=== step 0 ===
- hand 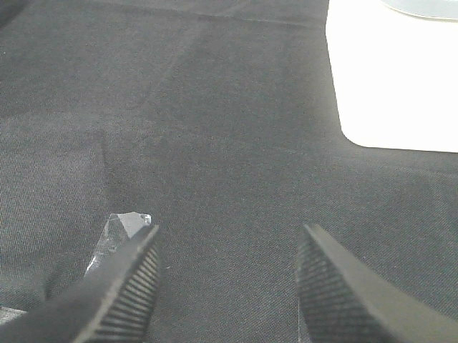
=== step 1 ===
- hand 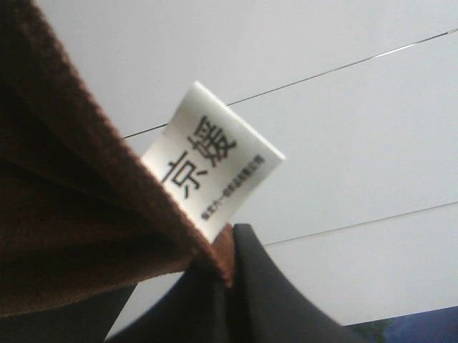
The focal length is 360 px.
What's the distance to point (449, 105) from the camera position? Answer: 86.6 centimetres
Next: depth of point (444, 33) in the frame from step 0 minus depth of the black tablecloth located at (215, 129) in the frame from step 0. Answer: -17.5 centimetres
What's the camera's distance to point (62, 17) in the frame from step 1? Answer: 89.8 centimetres
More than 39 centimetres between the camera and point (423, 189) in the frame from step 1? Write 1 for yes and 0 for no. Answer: 1
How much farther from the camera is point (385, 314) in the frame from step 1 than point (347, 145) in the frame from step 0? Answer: 53.7 centimetres
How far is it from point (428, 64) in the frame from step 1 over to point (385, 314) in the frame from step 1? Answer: 68.2 centimetres
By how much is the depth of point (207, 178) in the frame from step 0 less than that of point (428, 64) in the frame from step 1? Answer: 39.8 centimetres
